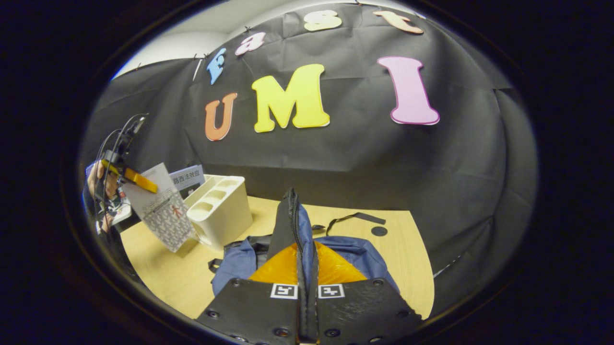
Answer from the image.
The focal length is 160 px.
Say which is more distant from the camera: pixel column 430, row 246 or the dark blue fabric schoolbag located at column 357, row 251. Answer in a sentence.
Looking at pixel column 430, row 246 and the dark blue fabric schoolbag located at column 357, row 251, the one further back is pixel column 430, row 246.

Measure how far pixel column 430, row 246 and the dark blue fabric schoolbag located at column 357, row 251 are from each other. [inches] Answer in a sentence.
The real-world distance between pixel column 430, row 246 and the dark blue fabric schoolbag located at column 357, row 251 is approximately 18.3 in.

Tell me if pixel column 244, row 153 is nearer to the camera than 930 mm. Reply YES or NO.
YES

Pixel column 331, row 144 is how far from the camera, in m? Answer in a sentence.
In camera coordinates, pixel column 331, row 144 has a depth of 0.520 m.

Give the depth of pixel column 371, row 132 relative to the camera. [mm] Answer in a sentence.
The distance from the camera to pixel column 371, row 132 is 441 mm.

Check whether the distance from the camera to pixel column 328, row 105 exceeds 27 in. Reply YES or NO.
NO

